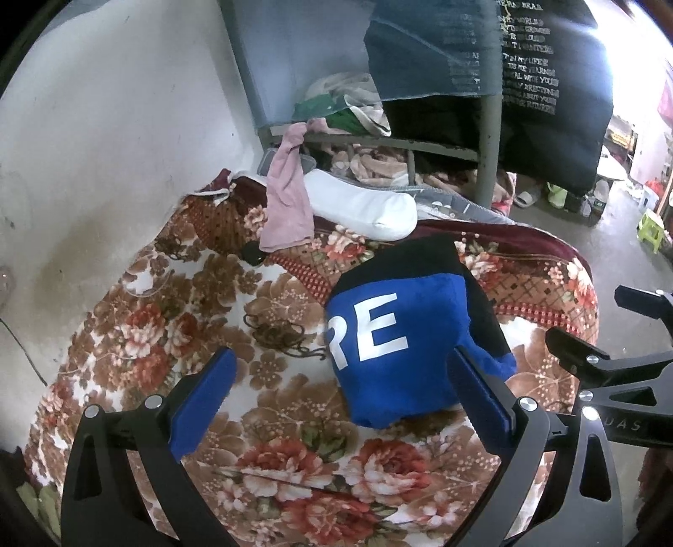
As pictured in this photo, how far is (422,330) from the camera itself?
0.357 m

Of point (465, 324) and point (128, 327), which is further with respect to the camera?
point (128, 327)

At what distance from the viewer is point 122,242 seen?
2.153 ft

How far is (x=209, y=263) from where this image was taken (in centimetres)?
72.2

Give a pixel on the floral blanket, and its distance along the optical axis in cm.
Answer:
(168,315), 63.2 cm

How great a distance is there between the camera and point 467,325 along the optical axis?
1.148 ft

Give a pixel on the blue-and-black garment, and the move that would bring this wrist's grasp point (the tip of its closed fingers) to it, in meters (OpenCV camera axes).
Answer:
(404, 336), offset (0.092, 0.051, 0.234)

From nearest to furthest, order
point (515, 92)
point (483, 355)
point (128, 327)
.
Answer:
point (483, 355) < point (515, 92) < point (128, 327)

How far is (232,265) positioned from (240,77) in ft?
2.490

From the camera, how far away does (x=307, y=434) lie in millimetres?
387

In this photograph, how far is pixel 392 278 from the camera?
17.32 inches

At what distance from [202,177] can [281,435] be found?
0.889m

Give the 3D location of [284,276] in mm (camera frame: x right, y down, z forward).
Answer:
(-146, -4, 667)

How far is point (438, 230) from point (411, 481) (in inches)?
20.93

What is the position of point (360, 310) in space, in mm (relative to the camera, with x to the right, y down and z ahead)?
(32, 54, 431)

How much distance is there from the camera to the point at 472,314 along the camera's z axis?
14.44 inches

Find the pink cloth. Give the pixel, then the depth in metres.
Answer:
[286, 202], 0.778 metres

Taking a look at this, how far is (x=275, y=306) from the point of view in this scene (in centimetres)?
60.9

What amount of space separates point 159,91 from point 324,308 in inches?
35.55

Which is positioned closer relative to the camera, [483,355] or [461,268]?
[483,355]
